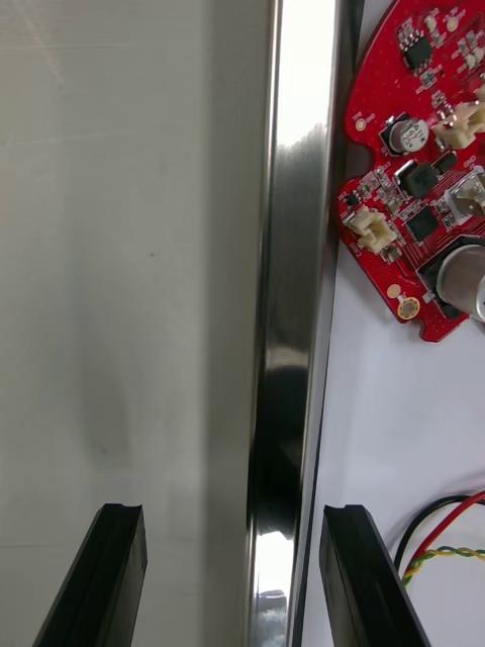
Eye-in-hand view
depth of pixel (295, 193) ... 6.8 centimetres
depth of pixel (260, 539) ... 8.7 centimetres
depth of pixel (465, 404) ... 11.6 centimetres
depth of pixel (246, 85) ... 9.1 centimetres
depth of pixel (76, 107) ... 8.9 centimetres
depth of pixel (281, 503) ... 8.5 centimetres
